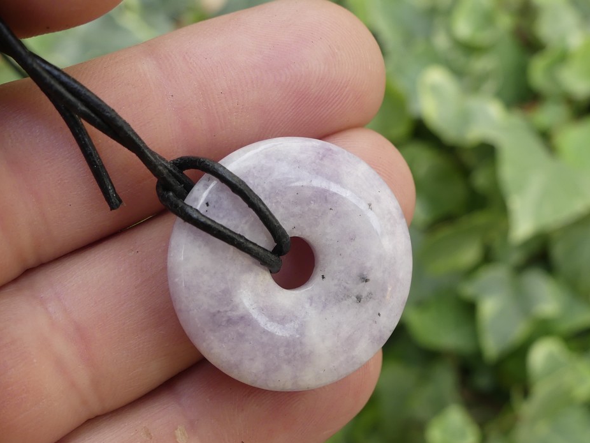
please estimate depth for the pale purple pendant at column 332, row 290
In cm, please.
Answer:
11.6 cm
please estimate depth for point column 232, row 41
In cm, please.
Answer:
12.2 cm
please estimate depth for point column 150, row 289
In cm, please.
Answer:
12.2 cm
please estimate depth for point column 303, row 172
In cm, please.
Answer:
11.5 cm
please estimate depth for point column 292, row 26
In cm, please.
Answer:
12.3 cm
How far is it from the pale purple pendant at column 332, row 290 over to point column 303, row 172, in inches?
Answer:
0.6 in
